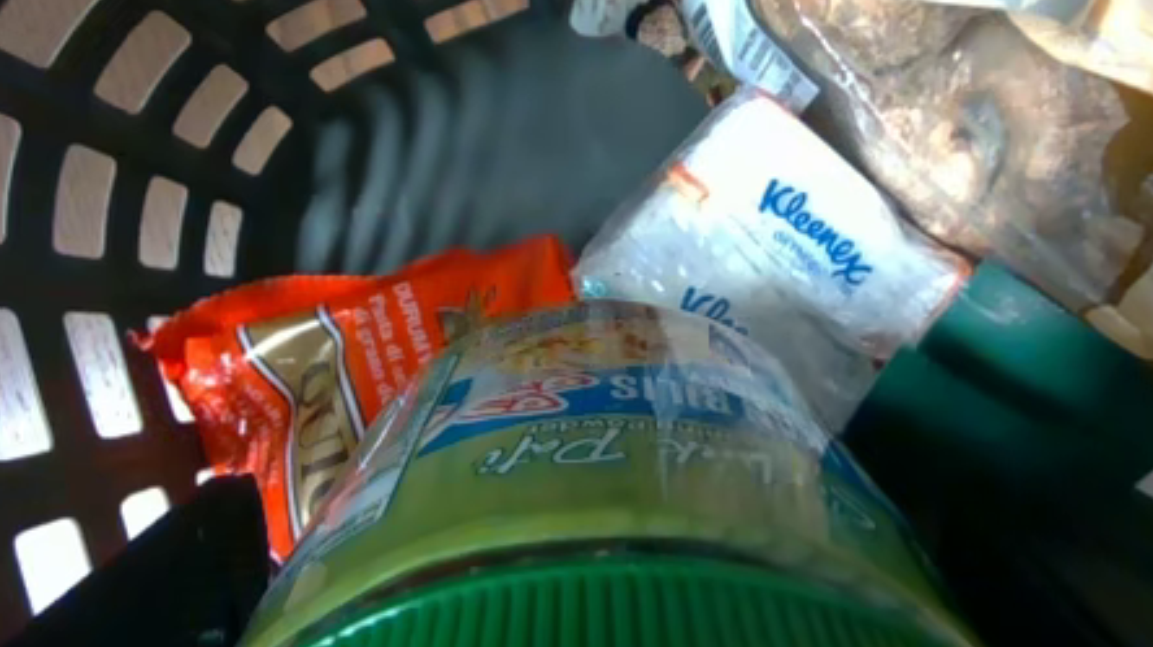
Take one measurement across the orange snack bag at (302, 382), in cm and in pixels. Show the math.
Real size ≈ 6.3 cm
Edge pixels: (205, 453), (479, 255)
Size in pixels = √((479 - 205)² + (453 - 255)²) = 338 px
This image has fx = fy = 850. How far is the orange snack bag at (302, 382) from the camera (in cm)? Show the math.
Distance = focal length × real size / size in pixels = 850 × 6.3 / 338 = 15.8 cm
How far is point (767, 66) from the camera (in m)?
0.16
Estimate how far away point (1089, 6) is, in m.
0.13
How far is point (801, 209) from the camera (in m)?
0.14
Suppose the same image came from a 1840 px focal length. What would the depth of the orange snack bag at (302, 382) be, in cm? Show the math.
Distance = focal length × real size / size in pixels = 1840 × 6.3 / 338 = 34.3 cm
